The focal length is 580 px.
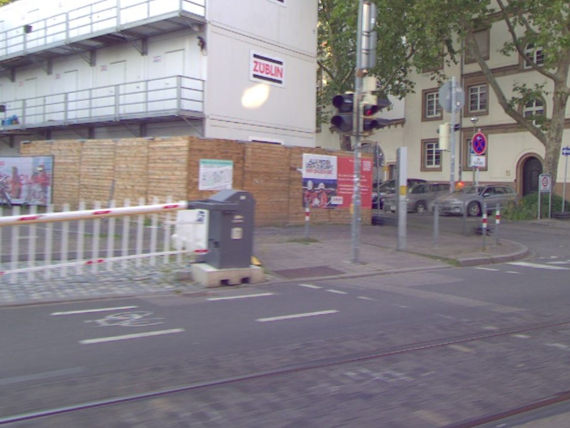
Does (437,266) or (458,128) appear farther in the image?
(458,128)

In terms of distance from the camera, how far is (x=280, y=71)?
20535 millimetres

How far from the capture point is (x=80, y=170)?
64.0 feet

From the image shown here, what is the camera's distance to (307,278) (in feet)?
31.4

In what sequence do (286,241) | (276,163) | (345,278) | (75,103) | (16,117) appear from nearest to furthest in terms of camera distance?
(345,278), (286,241), (276,163), (75,103), (16,117)

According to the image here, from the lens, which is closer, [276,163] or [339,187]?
[276,163]

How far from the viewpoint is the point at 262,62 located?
64.6ft

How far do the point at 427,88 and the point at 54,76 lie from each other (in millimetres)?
24575

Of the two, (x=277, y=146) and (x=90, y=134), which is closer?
(x=277, y=146)

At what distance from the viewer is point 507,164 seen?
109ft

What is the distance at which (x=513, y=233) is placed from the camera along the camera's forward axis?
57.0 feet

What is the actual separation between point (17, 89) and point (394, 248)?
1892cm

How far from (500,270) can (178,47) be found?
12.2 metres

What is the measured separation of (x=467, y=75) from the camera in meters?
35.2

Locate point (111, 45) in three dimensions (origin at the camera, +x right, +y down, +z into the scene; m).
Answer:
(-6.26, -5.80, 20.10)

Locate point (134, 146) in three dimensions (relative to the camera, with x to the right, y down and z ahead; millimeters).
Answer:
(-4690, -1995, 17467)

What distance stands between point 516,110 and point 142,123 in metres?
17.1

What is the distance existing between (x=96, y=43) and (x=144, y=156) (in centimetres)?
652

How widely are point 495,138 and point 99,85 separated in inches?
909

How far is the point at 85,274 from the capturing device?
339 inches

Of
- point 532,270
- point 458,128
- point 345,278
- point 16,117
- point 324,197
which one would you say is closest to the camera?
point 345,278

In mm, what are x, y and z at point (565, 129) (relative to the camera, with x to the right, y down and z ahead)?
(14393, -4187, 30318)

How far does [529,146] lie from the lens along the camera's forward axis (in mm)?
32104
